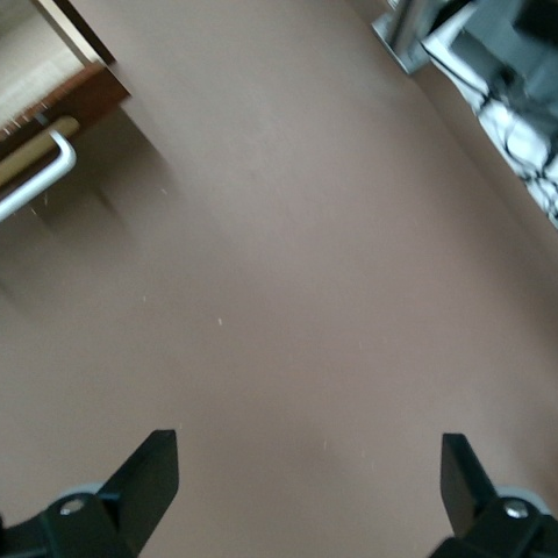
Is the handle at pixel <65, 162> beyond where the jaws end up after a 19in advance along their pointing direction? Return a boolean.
false
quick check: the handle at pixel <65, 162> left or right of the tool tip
Left, judging by the image.
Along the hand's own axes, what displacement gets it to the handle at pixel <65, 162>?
Go 10.4in left, 5.7in up and 12.0in forward.
